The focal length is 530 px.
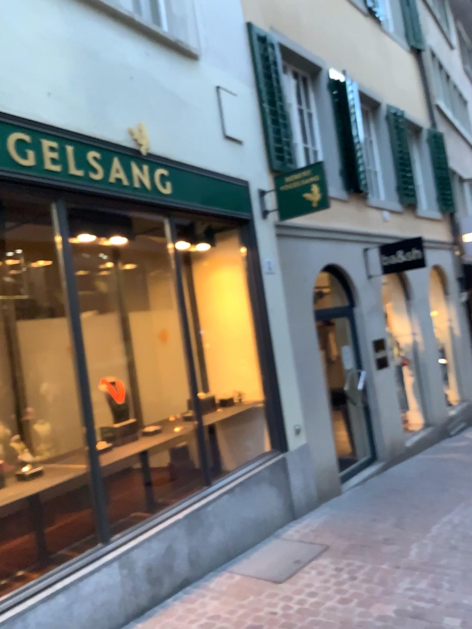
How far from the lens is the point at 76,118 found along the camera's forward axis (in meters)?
3.49

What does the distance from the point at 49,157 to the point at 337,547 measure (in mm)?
3656

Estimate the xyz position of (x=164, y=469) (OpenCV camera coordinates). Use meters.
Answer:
(-0.62, 1.42, 4.64)

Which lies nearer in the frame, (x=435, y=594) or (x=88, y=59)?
(x=435, y=594)

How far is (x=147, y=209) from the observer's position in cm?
400

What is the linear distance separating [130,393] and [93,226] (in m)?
1.33

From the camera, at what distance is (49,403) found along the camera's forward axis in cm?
390

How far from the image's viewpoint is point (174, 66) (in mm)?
4531

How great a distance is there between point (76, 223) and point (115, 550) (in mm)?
2095

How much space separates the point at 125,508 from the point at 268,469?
131 centimetres

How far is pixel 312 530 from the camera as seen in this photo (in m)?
4.77

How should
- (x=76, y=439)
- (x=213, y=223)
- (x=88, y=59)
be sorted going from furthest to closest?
(x=213, y=223)
(x=76, y=439)
(x=88, y=59)

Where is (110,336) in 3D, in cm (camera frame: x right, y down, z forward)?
(-102, 24, 433)

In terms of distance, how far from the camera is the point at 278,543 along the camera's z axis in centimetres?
452

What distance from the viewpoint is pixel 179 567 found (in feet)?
12.0

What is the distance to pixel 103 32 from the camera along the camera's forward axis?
12.5 feet

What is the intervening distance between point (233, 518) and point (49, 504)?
151 centimetres

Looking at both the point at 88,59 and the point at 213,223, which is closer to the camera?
the point at 88,59

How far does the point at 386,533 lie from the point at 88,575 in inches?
104

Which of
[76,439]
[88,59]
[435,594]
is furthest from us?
[76,439]

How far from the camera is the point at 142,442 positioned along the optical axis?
3881 mm

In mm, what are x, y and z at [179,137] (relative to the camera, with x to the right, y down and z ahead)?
(-461, -1415, 4391)
